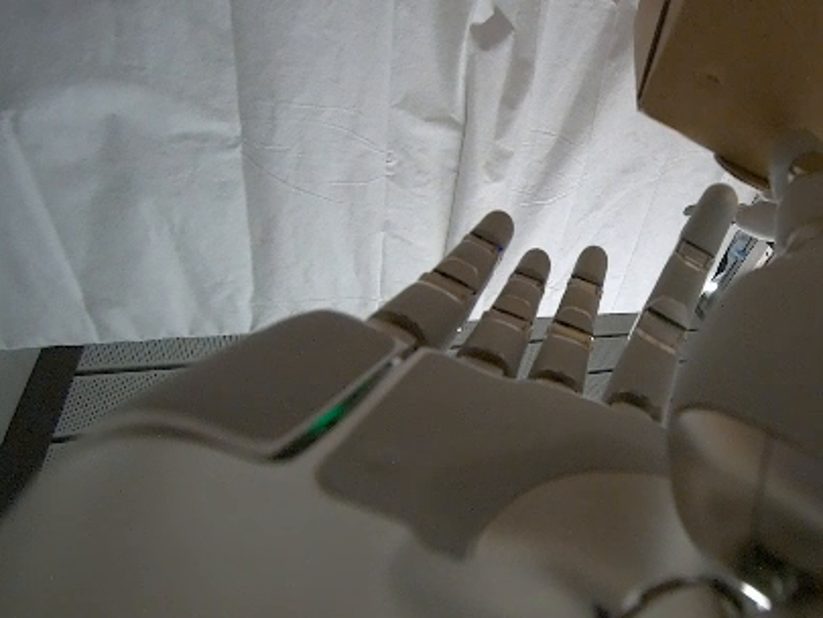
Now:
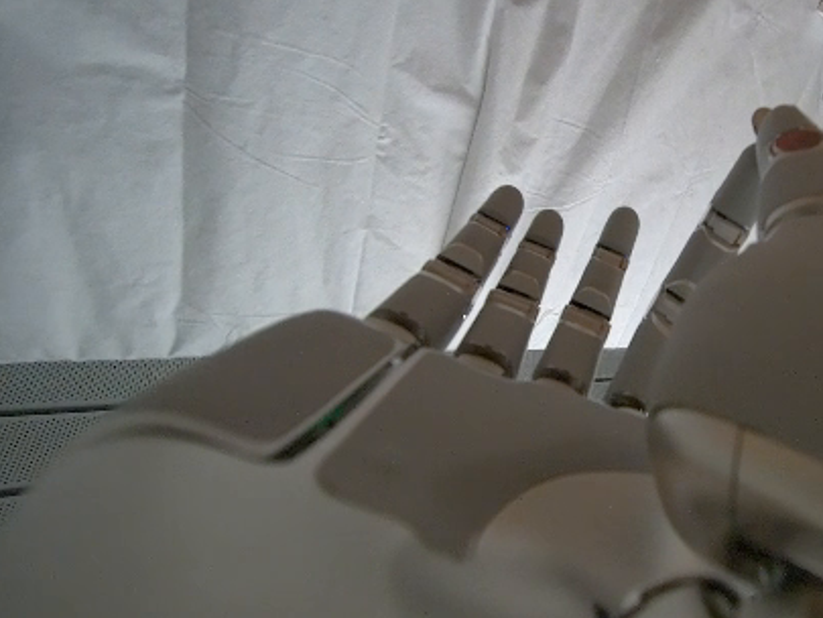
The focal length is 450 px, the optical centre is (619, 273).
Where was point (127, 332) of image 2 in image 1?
[219, 316]
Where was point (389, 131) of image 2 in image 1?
[393, 156]
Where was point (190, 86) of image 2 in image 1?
[245, 140]
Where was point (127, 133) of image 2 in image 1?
[206, 178]
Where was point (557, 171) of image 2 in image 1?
[538, 172]
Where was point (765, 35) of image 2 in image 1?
hidden
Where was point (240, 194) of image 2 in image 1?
[288, 213]
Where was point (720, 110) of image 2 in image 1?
hidden
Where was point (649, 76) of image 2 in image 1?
[610, 88]
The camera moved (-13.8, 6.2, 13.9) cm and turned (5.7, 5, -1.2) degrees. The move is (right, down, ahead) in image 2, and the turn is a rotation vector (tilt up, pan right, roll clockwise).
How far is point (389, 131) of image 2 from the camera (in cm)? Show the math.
Same point in image 1: (393, 156)
Lens distortion: small, but non-square pixels can throw off triangulation
Depth ≈ 62.3 cm
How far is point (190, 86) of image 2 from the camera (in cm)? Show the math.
Same point in image 1: (245, 140)
Lens distortion: small, but non-square pixels can throw off triangulation
Depth ≈ 49.4 cm
